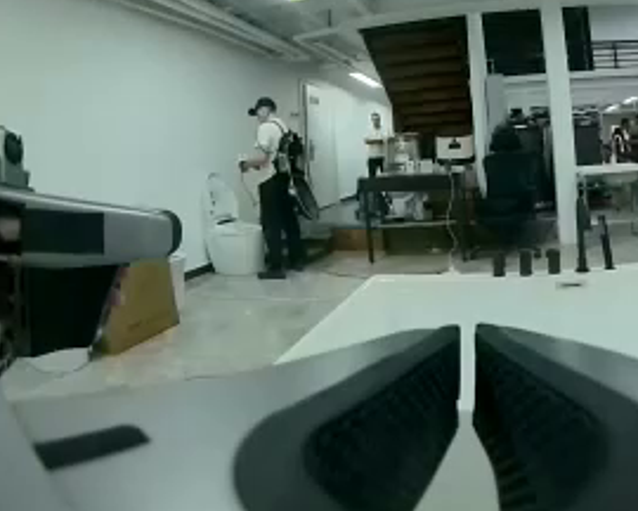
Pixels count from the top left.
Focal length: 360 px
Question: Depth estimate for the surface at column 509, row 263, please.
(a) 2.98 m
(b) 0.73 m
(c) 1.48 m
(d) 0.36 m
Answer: a

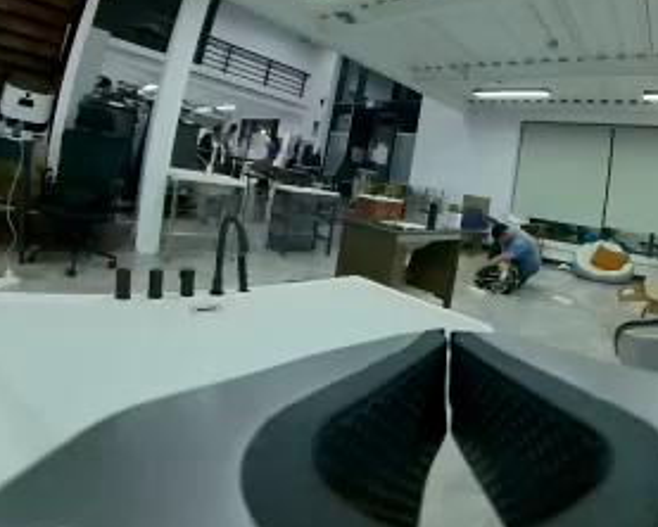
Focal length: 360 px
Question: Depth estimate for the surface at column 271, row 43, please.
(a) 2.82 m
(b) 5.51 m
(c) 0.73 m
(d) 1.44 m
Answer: b

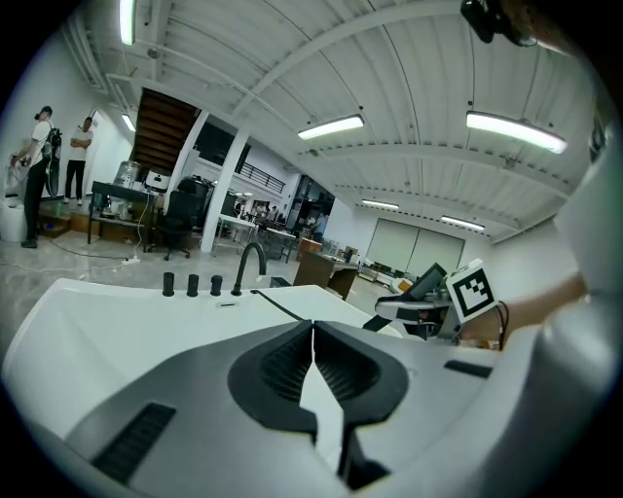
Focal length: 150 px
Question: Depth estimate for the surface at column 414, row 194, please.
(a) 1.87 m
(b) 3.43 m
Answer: b

